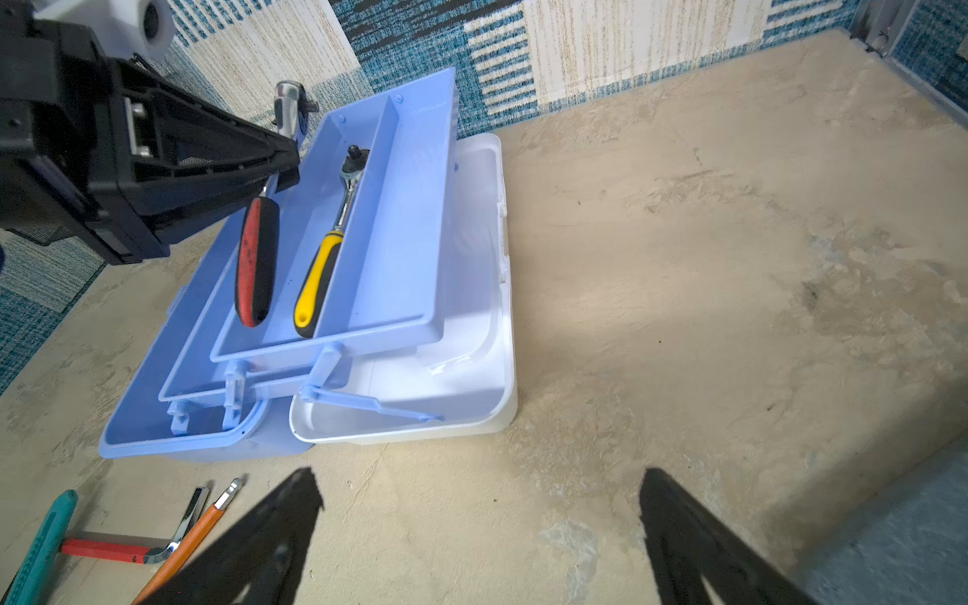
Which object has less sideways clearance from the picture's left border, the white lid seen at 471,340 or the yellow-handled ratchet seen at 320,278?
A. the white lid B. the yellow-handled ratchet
B.

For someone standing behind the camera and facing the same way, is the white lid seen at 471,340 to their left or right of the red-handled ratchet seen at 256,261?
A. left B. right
B.

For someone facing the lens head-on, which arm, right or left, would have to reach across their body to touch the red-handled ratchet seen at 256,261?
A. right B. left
B.

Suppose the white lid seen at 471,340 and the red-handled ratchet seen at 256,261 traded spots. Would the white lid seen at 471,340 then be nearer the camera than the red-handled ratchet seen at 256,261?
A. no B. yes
B.

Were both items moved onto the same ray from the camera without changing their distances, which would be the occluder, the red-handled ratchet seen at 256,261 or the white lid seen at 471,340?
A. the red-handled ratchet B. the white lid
A.

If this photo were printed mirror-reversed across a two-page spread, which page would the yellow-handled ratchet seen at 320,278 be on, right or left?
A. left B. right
B.

